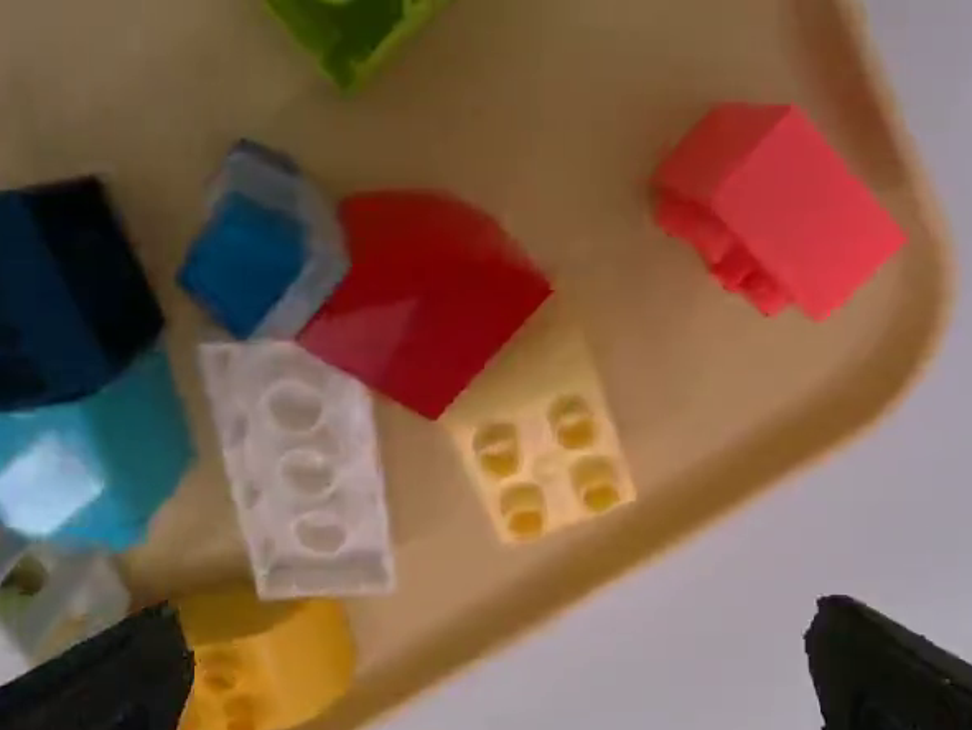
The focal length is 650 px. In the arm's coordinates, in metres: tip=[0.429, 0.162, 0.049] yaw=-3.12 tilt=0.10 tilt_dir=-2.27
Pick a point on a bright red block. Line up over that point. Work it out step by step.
Bright red block: pixel (796, 205)
Going straight down, the gripper lands at: (486, 473)
Gap right in the picture: about 0.052 m
Gap up in the picture: about 0.057 m
Picture right, in the arm's axes = (cos(yaw), sin(yaw)) = (cos(-3.12), sin(-3.12)) = (-1.000, -0.022)
Picture up, in the arm's axes = (-sin(yaw), cos(yaw)) = (0.022, -1.000)
Move = gap right * picture right + gap up * picture up = 0.052 * (-1.000, -0.022) + 0.057 * (0.022, -1.000) = (-0.051, -0.058) m
Goal = tip + move = (0.429, 0.162) + (-0.051, -0.058) = (0.378, 0.104) m
Length of the move = sqrt((-0.051)^2 + (-0.058)^2) = 0.077 m
Lined up to begin with (within 0.02 m)? 0.077 >= 0.02, so no
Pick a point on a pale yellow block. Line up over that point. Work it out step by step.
Pale yellow block: pixel (541, 453)
Going straight down, the gripper lands at: (486, 473)
Gap right in the picture: about 0.012 m
Gap up in the picture: about 0.004 m
Picture right, in the arm's axes = (cos(yaw), sin(yaw)) = (cos(-3.12), sin(-3.12)) = (-1.000, -0.022)
Picture up, in the arm's axes = (-sin(yaw), cos(yaw)) = (0.022, -1.000)
Move = gap right * picture right + gap up * picture up = 0.012 * (-1.000, -0.022) + 0.004 * (0.022, -1.000) = (-0.012, -0.004) m
Goal = tip + move = (0.429, 0.162) + (-0.012, -0.004) = (0.417, 0.158) m
Length of the move = sqrt((-0.012)^2 + (-0.004)^2) = 0.013 m
Lined up to begin with (within 0.02 m)? 0.013 < 0.02, so yes
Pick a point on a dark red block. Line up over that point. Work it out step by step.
Dark red block: pixel (427, 305)
Going straight down, the gripper lands at: (486, 473)
Gap right in the picture: about -0.010 m
Gap up in the picture: about 0.041 m
Picture right, in the arm's axes = (cos(yaw), sin(yaw)) = (cos(-3.12), sin(-3.12)) = (-1.000, -0.022)
Picture up, in the arm's axes = (-sin(yaw), cos(yaw)) = (0.022, -1.000)
Move = gap right * picture right + gap up * picture up = -0.010 * (-1.000, -0.022) + 0.041 * (0.022, -1.000) = (0.011, -0.041) m
Goal = tip + move = (0.429, 0.162) + (0.011, -0.041) = (0.440, 0.121) m
Length of the move = sqrt(0.011^2 + (-0.041)^2) = 0.042 m
Lined up to begin with (within 0.02 m)? 0.042 >= 0.02, so no
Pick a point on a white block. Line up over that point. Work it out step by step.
White block: pixel (299, 478)
Going straight down, the gripper lands at: (486, 473)
Gap right in the picture: about -0.042 m
Gap up in the picture: about -0.003 m
Picture right, in the arm's axes = (cos(yaw), sin(yaw)) = (cos(-3.12), sin(-3.12)) = (-1.000, -0.022)
Picture up, in the arm's axes = (-sin(yaw), cos(yaw)) = (0.022, -1.000)
Move = gap right * picture right + gap up * picture up = -0.042 * (-1.000, -0.022) + (-0.003) * (0.022, -1.000) = (0.042, 0.004) m
Goal = tip + move = (0.429, 0.162) + (0.042, 0.004) = (0.471, 0.166) m
Length of the move = sqrt(0.042^2 + 0.004^2) = 0.042 m
Lined up to begin with (within 0.02 m)? 0.042 >= 0.02, so no
